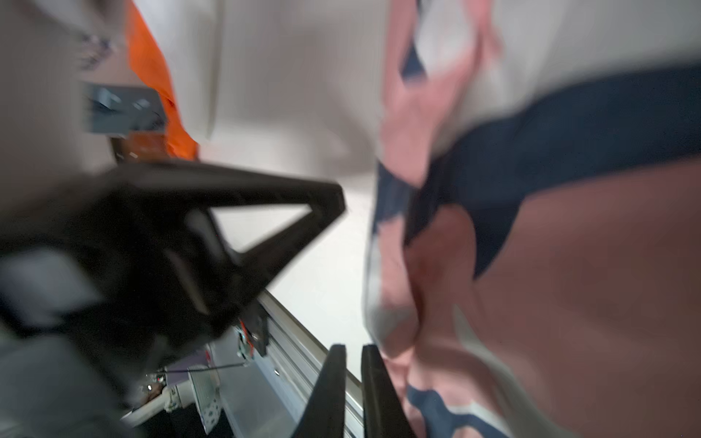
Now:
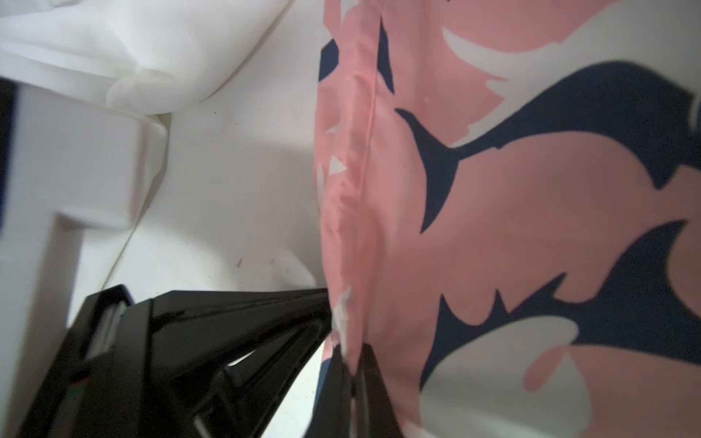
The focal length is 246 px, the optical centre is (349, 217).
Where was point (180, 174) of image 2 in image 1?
out of view
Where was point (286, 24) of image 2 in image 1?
out of view
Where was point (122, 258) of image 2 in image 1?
[214, 58]
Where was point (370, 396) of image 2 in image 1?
on the gripper
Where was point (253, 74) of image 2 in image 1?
out of view
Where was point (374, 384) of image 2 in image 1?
on the gripper
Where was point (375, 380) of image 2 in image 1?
on the gripper
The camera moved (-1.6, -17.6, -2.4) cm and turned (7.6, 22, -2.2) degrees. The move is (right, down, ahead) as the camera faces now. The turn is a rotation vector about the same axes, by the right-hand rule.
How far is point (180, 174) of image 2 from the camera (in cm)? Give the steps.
In image 1: out of view, so can't triangulate
Depth: about 19.7 cm
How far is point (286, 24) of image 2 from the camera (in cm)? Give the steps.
In image 1: out of view, so can't triangulate
Depth: about 14.4 cm
